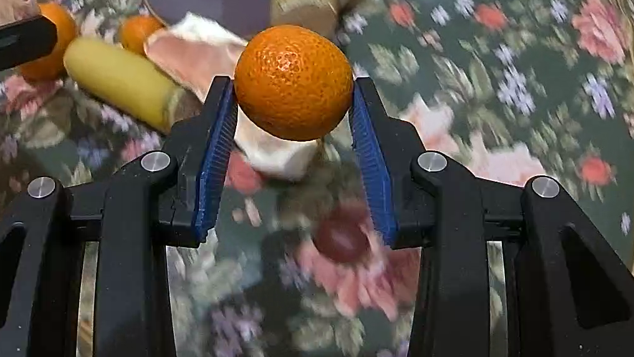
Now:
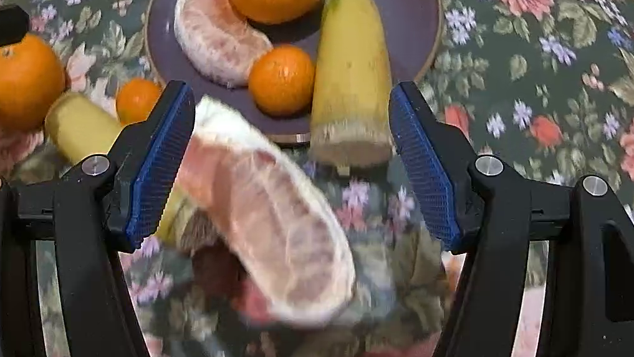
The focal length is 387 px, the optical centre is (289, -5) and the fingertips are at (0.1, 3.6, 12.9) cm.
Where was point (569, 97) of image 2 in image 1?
out of view
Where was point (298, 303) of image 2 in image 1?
[267, 148]
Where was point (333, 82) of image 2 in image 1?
out of view
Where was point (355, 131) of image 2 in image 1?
out of view
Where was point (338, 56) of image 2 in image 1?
out of view
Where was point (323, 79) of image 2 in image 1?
out of view
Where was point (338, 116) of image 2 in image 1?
out of view
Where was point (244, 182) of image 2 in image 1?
[220, 63]
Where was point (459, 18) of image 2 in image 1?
out of view
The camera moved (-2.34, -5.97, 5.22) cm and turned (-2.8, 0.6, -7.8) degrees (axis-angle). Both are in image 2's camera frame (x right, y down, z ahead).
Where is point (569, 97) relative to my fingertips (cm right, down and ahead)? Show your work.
Same point in image 1: out of view, so can't triangulate
Depth ≈ 19.1 cm
Right of the camera ≈ 17.7 cm
Down from the camera ≈ 6.4 cm
From the fingertips = (right, down, depth) - fingertips = (17.7, 6.4, 19.1) - (0.1, 3.6, 12.9) = (17.6, 2.8, 6.2) cm
Between the fingers? no
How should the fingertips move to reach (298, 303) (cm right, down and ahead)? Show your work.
Same point in image 1: (267, 148)
Lens distortion: too large to triangulate
Depth ≈ 11.3 cm
Right of the camera ≈ 0.3 cm
Down from the camera ≈ 11.8 cm
From the fingertips = (right, down, depth) - fingertips = (0.3, 11.8, 11.3) - (0.1, 3.6, 12.9) = (0.2, 8.2, -1.6) cm
Between the fingers? no
